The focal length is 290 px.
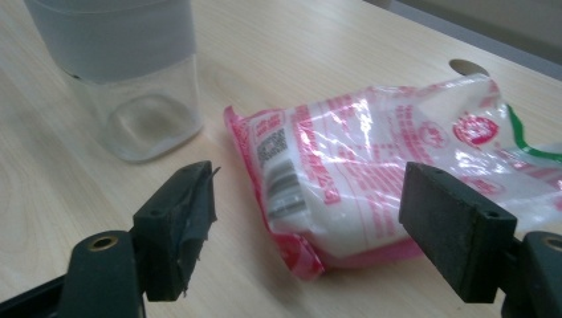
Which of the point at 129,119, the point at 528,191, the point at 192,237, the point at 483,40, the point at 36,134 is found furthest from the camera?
the point at 483,40

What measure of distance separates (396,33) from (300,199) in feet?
1.202

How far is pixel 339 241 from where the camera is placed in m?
0.136

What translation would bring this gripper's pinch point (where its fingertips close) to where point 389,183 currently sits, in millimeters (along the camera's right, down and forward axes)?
(47, 6, 36)

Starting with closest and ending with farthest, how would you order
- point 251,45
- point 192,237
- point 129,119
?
point 192,237 < point 129,119 < point 251,45

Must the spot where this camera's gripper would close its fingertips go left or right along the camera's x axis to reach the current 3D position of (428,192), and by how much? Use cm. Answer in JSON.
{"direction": "right", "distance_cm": 3.6}

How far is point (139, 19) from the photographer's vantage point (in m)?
0.138

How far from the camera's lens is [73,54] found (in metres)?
0.140

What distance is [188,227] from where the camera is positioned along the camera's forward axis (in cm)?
7.6

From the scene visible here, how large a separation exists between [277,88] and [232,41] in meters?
0.099

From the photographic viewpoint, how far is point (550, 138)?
28.2cm

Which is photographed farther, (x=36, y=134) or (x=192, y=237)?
(x=36, y=134)

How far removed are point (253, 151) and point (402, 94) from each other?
0.101 meters

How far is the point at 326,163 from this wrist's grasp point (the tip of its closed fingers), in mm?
42

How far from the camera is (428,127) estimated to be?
6.91 inches

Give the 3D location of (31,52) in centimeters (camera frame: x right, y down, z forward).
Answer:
(-23.8, -10.2, 27.4)

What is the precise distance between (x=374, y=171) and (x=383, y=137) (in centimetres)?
2.7

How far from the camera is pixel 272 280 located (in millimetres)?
158

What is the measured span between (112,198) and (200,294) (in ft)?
0.279

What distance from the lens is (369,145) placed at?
16.4cm

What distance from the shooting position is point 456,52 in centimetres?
39.0

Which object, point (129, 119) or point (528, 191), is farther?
point (129, 119)

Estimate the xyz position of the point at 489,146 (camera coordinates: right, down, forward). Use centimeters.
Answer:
(12.9, -0.8, 17.7)

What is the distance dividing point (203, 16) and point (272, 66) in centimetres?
13.7

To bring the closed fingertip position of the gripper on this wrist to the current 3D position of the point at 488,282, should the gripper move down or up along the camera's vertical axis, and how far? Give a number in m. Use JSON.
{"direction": "down", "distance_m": 0.023}

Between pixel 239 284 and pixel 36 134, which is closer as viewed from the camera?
pixel 239 284

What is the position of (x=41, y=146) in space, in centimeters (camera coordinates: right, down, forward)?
(-16.7, -0.9, 20.0)
